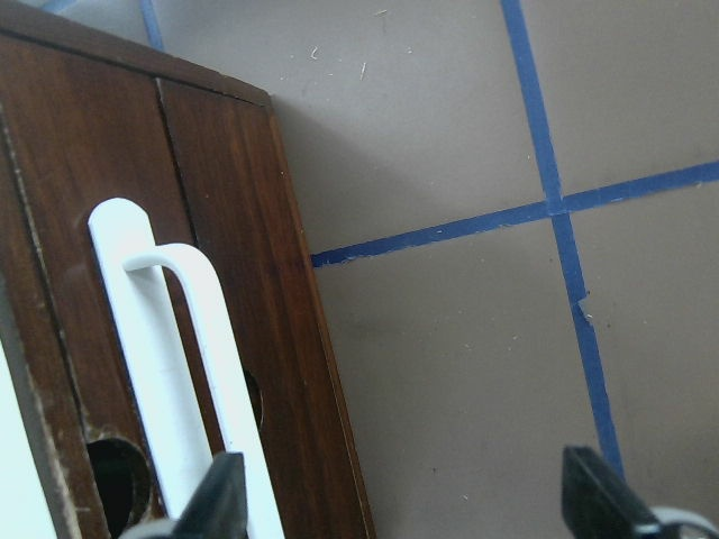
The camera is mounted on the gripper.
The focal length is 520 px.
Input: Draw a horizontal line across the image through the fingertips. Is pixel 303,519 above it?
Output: No.
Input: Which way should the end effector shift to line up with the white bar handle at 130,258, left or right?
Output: Left.
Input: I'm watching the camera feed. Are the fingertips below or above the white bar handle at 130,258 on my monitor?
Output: Below.
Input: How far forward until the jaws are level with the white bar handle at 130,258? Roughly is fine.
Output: About 0.03 m.
